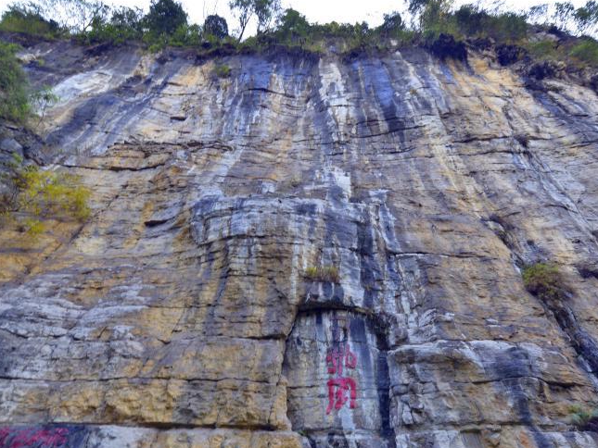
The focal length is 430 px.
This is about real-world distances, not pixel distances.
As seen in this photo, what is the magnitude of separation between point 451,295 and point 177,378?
5.47 m

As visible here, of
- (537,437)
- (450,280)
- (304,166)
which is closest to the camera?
(537,437)

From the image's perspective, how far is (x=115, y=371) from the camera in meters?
7.62

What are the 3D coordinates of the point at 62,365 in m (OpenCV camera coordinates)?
(-4.06, 2.47, 7.80)

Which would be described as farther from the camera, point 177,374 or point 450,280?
point 450,280

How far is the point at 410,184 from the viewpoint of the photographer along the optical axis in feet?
38.8

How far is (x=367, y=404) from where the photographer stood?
7373 mm

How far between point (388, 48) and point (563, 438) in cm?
1584

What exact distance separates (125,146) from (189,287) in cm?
685

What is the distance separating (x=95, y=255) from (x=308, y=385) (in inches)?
231

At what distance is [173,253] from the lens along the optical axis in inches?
396

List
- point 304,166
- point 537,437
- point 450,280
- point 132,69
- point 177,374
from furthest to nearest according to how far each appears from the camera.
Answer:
1. point 132,69
2. point 304,166
3. point 450,280
4. point 177,374
5. point 537,437

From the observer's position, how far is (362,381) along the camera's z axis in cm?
763

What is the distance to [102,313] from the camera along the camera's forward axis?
28.4 feet

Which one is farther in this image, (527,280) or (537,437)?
(527,280)

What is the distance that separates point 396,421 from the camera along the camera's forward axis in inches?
275

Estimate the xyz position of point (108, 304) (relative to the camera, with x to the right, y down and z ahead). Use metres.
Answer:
(-3.75, 1.61, 8.90)

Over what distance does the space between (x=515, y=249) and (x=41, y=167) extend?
12.8 m

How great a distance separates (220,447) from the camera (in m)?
6.62

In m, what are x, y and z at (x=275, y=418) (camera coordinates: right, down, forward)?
(-0.37, 3.20, 6.92)

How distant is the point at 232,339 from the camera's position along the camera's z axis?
7.89m

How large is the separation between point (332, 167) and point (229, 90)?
630 centimetres

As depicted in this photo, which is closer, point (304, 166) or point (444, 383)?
point (444, 383)
